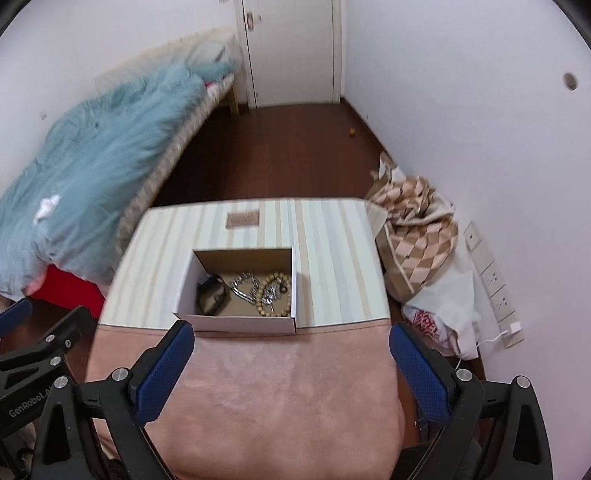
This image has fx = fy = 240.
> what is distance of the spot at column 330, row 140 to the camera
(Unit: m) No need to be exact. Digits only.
1.65
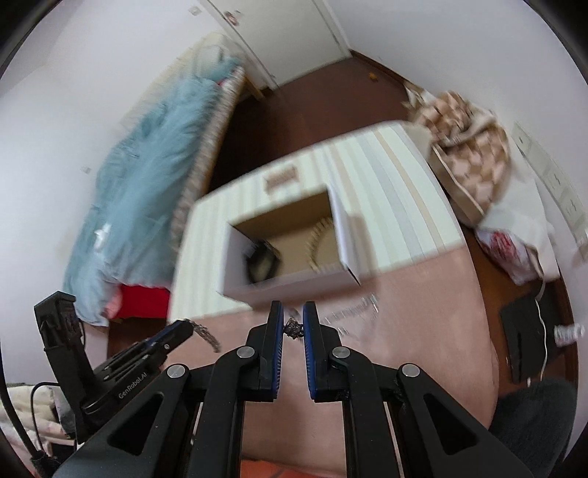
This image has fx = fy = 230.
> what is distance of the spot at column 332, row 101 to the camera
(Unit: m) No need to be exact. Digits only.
1.33
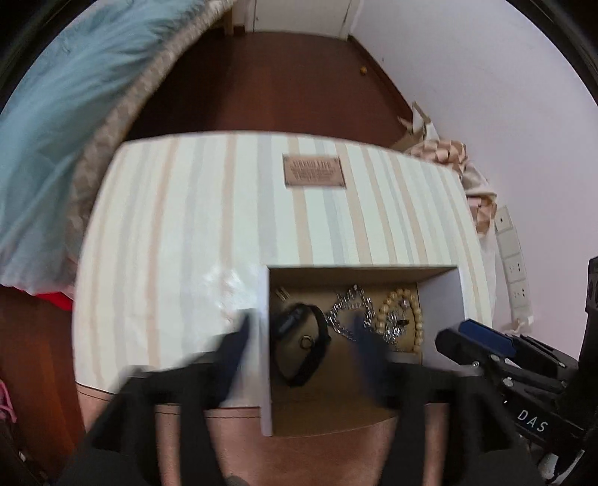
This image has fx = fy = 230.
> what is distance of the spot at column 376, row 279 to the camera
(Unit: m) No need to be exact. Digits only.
0.20
